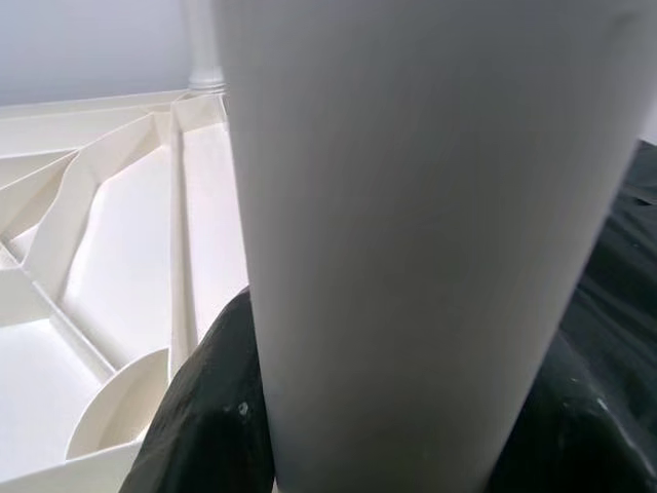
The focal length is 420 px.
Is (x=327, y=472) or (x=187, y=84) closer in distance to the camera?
(x=327, y=472)

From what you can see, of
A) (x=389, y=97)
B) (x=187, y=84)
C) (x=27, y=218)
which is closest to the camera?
(x=389, y=97)

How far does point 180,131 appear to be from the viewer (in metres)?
0.350

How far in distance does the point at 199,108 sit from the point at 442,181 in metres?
0.364

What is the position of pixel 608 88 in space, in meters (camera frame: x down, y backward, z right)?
(-0.018, -0.048, 0.033)

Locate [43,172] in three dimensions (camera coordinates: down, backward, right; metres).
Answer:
(-0.049, -0.292, -0.200)

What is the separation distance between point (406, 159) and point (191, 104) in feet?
1.201

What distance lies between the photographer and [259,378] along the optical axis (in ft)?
0.192

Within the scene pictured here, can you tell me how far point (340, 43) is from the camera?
0.149 ft

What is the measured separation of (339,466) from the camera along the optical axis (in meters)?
0.058

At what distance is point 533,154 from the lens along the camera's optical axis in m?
0.050

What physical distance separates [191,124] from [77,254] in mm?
186

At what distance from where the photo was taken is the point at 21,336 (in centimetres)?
16.2

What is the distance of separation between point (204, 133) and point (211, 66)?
7.4 cm

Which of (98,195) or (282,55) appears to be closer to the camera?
(282,55)

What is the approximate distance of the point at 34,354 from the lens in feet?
0.500

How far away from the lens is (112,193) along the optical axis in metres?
0.268

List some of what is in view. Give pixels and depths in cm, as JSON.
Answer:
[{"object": "leg", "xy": [412, 206], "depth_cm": 5.2}]
